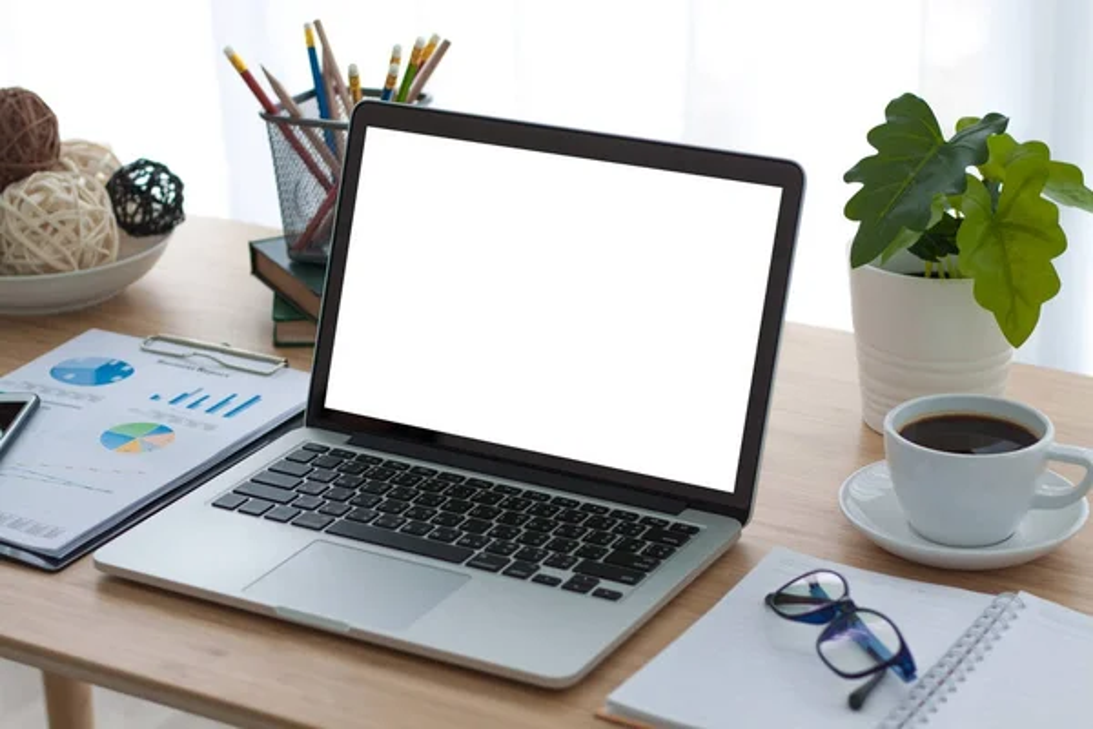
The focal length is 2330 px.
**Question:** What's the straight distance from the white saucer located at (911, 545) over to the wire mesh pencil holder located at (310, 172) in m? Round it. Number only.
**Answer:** 0.6

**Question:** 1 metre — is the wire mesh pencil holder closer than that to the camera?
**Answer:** no

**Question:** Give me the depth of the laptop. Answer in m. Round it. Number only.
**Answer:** 1.4

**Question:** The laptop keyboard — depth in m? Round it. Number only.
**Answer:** 1.4

